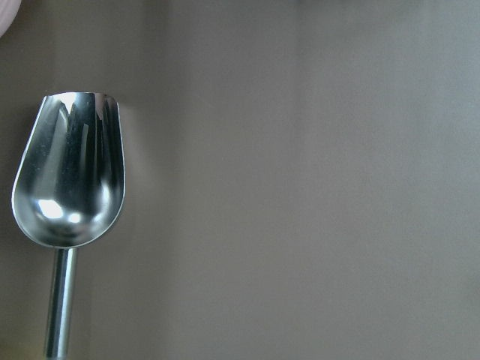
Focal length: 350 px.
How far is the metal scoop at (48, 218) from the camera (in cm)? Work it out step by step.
Actual size ≈ 7.9 cm
Edges: (12, 207), (101, 235)
Apparent size = sqrt((101 - 12)^2 + (235 - 207)^2) = 93 px
Distance from the camera = focal length * actual size / apparent size = 350 * 7.9 / 93 = 29.7 cm
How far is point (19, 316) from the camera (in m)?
0.346
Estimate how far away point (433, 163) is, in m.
0.354
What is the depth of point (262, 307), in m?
0.354
